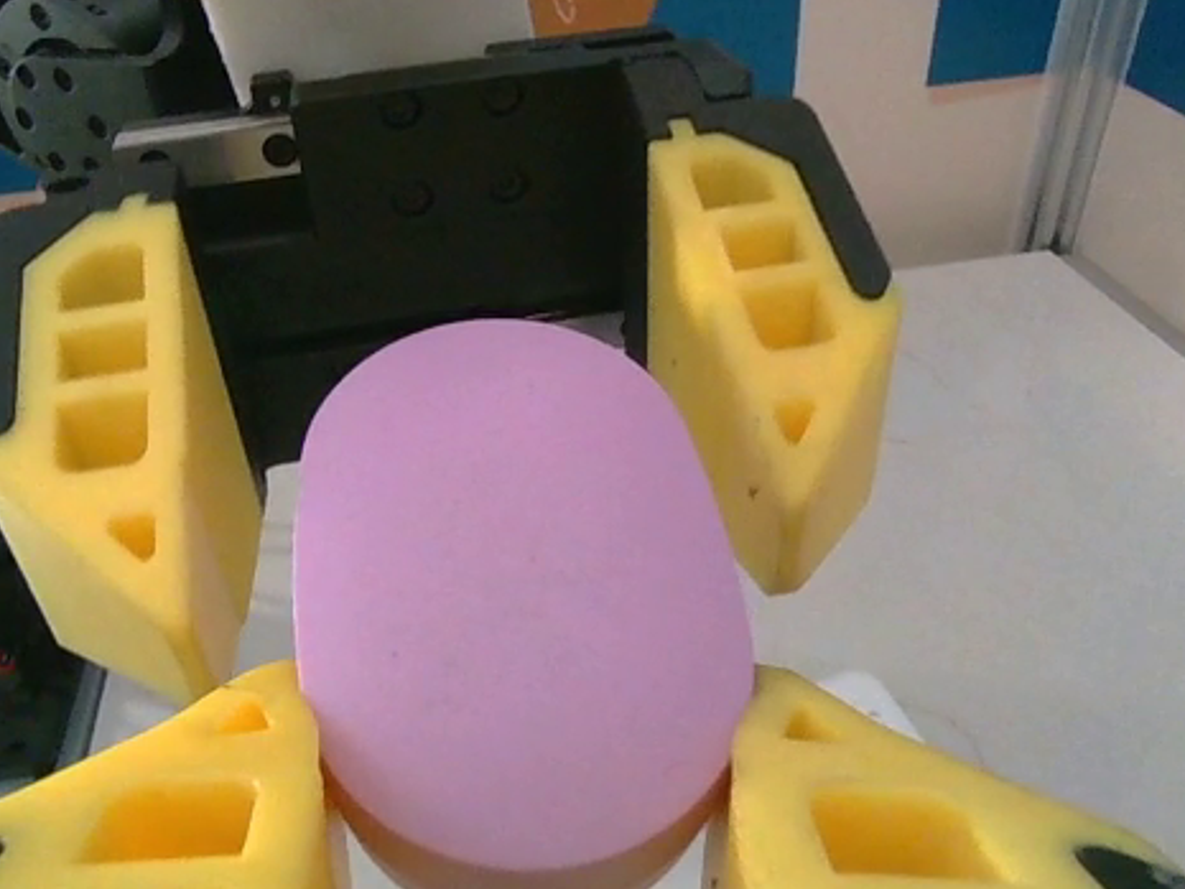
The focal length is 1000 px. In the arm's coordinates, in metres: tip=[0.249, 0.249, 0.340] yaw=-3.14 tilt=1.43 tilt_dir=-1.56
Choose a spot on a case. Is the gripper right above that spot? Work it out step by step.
Case: pixel (513, 604)
Spot straight below the gripper: (534, 733)
Offset right in the picture ~ -0.001 m
Offset up in the picture ~ 0.000 m
Picture right, in the arm's axes = (cos(yaw), sin(yaw)) = (cos(-3.14), sin(-3.14)) = (-1.000, -0.002)
Picture up, in the arm's axes = (-sin(yaw), cos(yaw)) = (0.002, -1.000)
Move = offset right * picture right + offset up * picture up = -0.001 * (-1.000, -0.002) + 0.000 * (0.002, -1.000) = (0.001, 0.000) m
Goal = tip + move = (0.249, 0.249) + (0.001, 0.000) = (0.250, 0.249) m
Length of the move = sqrt(0.001**2 + 0.000**2) = 0.001 m
Lined up (within 0.02 m)? 0.001 < 0.02, so yes
